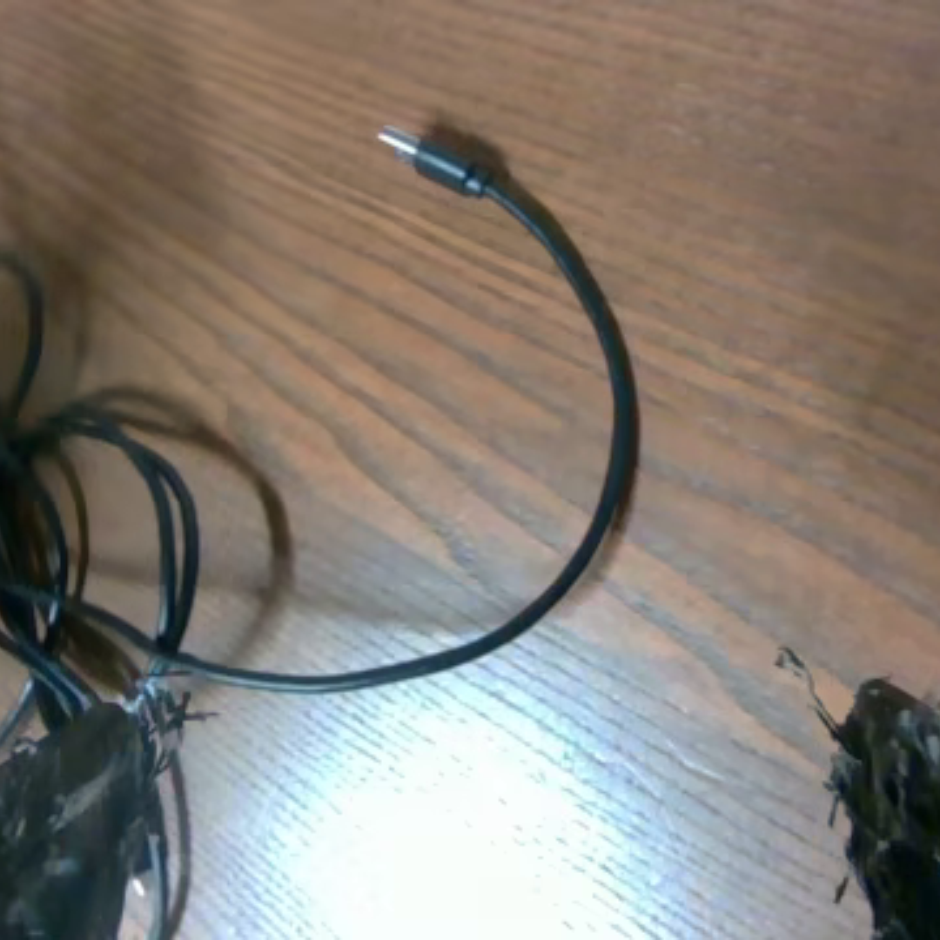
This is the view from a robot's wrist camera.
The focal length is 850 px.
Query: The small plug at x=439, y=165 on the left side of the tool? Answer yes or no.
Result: Yes.
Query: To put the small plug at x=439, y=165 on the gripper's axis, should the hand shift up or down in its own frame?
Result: up
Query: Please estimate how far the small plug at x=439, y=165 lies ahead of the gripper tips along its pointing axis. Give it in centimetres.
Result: 20
